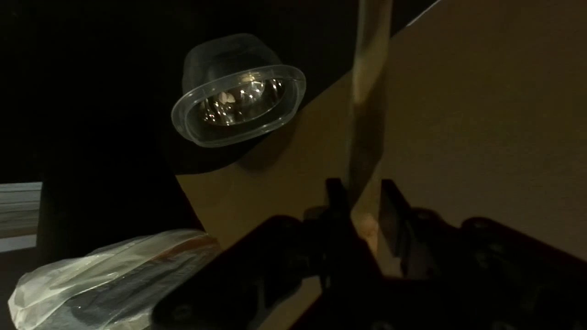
From where the picture was taken, the surface at (x=58, y=192) is about 0.454m away.
Along the camera's viewing axis, the surface at (x=564, y=148) is 0.429m out.
Between the surface at (x=174, y=285) and the surface at (x=312, y=167), the object deeper in the scene is the surface at (x=312, y=167).
In camera coordinates, the surface at (x=418, y=57) has a depth of 0.543m.
Going straight from the surface at (x=174, y=285) to the surface at (x=226, y=135) covers 0.217m.
